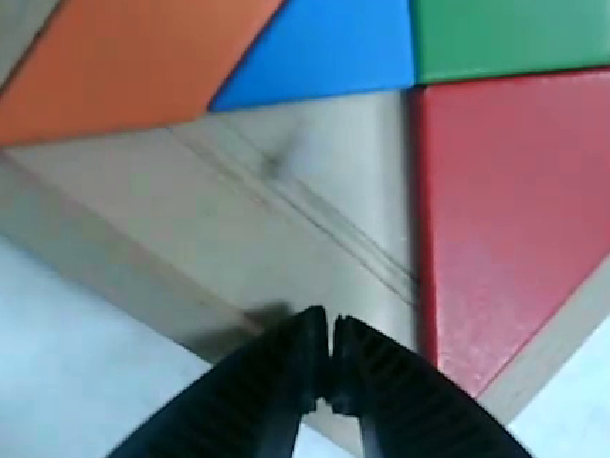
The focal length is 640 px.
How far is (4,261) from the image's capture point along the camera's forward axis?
0.443 ft

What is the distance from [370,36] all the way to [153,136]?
0.047m

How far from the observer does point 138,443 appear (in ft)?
0.316

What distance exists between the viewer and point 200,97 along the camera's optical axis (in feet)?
0.415

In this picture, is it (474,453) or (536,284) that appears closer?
(474,453)

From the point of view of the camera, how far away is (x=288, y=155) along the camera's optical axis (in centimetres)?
13.4

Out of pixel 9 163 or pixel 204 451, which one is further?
pixel 9 163

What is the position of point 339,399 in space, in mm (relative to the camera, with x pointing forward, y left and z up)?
(124, -7, -34)

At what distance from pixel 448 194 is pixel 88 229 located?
0.243 feet

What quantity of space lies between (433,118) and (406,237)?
2.7 cm

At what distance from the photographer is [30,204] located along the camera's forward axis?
13.1 cm

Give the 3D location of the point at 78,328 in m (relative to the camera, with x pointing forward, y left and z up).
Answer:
(0.139, 0.047, -0.021)

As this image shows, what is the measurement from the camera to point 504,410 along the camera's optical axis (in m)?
0.144

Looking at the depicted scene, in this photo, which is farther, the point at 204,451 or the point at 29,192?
the point at 29,192

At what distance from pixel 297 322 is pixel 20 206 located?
58 mm

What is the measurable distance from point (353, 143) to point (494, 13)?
0.038 metres

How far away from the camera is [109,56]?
124 millimetres

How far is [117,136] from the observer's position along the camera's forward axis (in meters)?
0.131

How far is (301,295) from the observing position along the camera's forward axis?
0.464 ft

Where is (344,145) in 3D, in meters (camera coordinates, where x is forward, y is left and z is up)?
(0.135, -0.008, 0.018)

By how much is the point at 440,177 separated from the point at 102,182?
6.8cm
